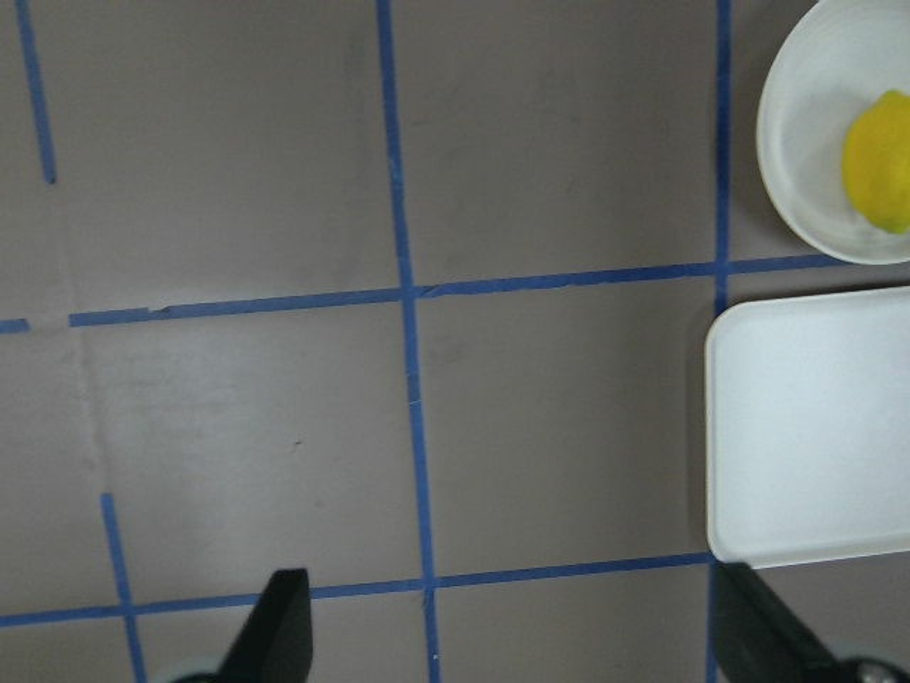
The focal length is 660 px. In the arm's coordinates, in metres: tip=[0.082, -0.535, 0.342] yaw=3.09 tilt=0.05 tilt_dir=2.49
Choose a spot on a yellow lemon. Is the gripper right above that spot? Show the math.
Yellow lemon: pixel (876, 145)
Spot straight below the gripper: (455, 354)
Gap right in the picture ≈ 0.280 m
Gap up in the picture ≈ 0.142 m
Picture right, in the arm's axes = (cos(yaw), sin(yaw)) = (cos(3.09), sin(3.09)) = (-0.999, 0.052)
Picture up, in the arm's axes = (-sin(yaw), cos(yaw)) = (-0.052, -0.999)
Move = gap right × picture right + gap up × picture up = 0.280 × (-0.999, 0.052) + 0.142 × (-0.052, -0.999) = (-0.287, -0.127) m
Target = tip + move = (0.082, -0.535) + (-0.287, -0.127) = (-0.205, -0.662) m
Length of the move = √((-0.287)² + (-0.127)²) = 0.314 m
Lined up (within 0.02 m)? 0.314 ≥ 0.02, so no
